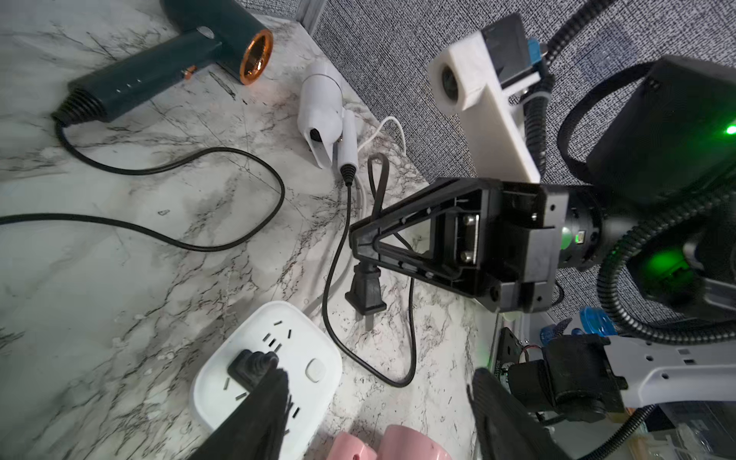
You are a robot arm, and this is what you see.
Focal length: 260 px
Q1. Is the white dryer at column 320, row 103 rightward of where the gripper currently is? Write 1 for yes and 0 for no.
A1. 0

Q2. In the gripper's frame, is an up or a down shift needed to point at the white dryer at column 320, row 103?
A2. up

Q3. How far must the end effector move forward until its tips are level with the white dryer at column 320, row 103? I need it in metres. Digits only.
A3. 0.321

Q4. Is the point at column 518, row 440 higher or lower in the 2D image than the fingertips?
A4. lower

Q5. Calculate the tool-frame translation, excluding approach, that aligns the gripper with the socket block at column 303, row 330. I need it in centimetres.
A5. left 6.5, then down 8.7

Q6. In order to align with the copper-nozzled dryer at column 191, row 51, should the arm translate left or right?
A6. left

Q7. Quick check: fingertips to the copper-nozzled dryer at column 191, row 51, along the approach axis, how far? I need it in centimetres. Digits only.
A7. 27.7

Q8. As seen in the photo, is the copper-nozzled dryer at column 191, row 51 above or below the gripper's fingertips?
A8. above

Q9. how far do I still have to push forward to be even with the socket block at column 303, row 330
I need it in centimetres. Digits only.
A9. 10.6

